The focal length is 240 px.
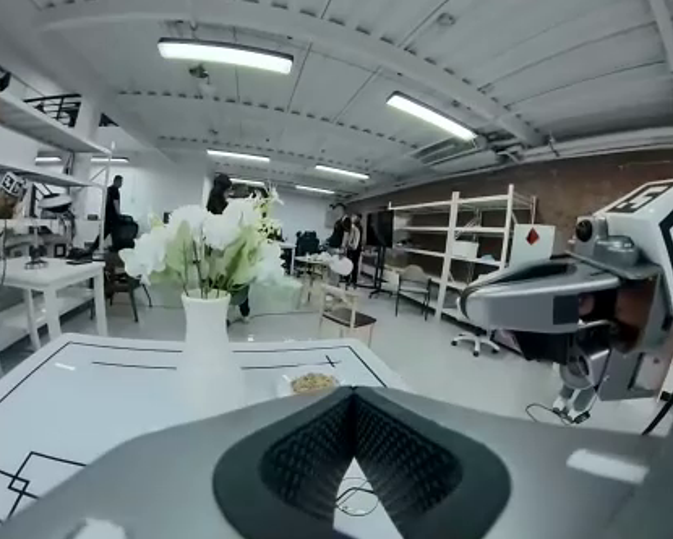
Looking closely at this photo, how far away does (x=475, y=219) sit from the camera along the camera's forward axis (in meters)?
3.73

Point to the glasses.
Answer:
(355, 502)

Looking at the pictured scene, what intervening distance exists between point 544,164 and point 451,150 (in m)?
1.45

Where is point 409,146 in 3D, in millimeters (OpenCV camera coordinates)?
(1353, -2311, 4165)

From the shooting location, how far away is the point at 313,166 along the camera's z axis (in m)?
5.01

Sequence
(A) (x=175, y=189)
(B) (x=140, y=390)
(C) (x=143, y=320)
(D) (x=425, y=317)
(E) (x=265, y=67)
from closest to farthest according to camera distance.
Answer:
(B) (x=140, y=390), (E) (x=265, y=67), (C) (x=143, y=320), (D) (x=425, y=317), (A) (x=175, y=189)

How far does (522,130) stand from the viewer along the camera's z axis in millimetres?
2463

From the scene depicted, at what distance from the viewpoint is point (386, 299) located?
185.13 inches

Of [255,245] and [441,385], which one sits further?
[441,385]

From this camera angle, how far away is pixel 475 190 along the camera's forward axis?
3861 millimetres

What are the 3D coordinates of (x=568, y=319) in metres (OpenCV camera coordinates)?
(0.138, 0.030, 0.110)

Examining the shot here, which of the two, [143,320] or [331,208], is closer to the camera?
[143,320]

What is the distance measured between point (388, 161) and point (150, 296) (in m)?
4.96

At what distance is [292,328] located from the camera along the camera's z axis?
9.278 feet

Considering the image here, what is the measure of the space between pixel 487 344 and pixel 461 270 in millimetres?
1567

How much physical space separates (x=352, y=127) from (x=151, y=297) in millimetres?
4131

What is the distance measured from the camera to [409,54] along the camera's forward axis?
180.7 cm

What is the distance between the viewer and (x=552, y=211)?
8.500ft
